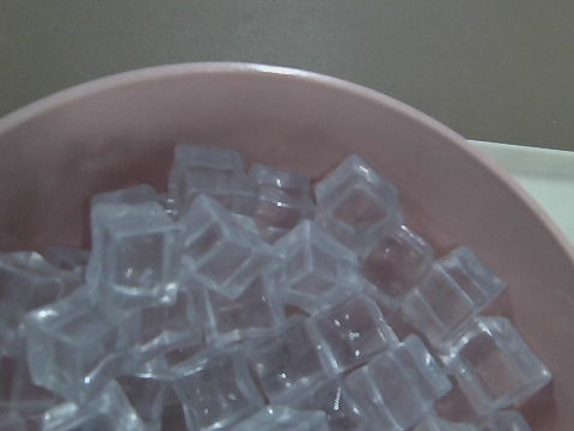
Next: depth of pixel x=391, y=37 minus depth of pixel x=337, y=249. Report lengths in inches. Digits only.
4.9

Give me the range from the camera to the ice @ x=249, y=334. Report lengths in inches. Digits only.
7.0

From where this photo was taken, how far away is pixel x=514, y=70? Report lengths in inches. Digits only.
12.5

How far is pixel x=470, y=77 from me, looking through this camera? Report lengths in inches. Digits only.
12.2

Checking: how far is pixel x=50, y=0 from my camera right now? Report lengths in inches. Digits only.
10.7

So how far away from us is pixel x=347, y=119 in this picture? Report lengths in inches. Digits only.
7.5

